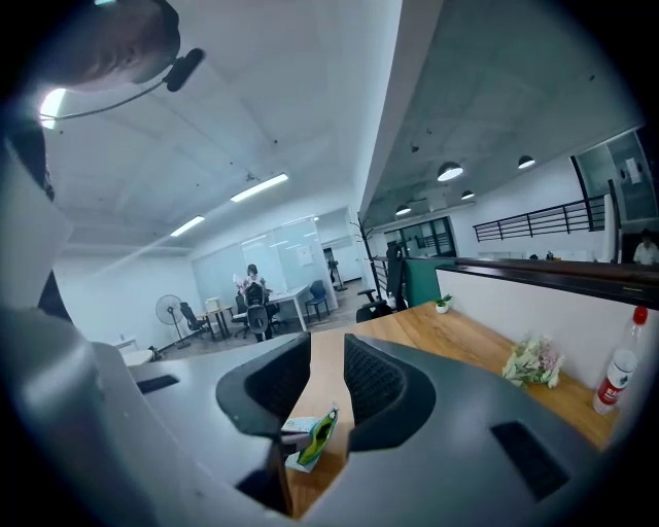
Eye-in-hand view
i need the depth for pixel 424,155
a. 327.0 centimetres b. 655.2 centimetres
a
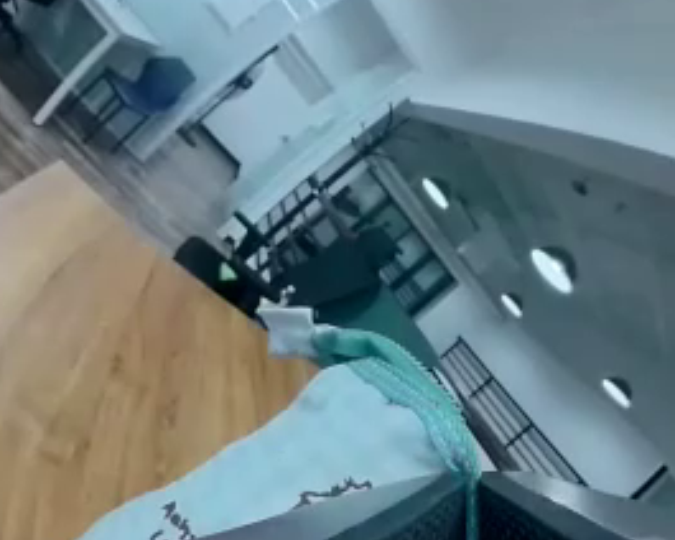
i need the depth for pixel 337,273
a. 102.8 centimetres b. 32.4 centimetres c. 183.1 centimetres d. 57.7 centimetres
c
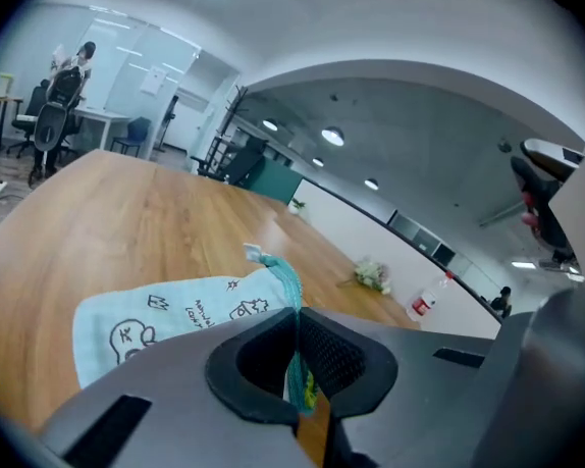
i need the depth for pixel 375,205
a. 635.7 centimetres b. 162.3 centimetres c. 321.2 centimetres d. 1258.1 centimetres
a
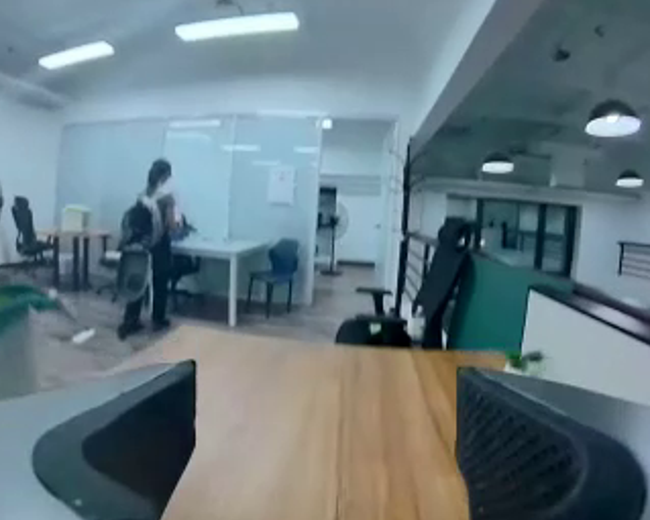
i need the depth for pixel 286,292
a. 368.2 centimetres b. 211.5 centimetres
a
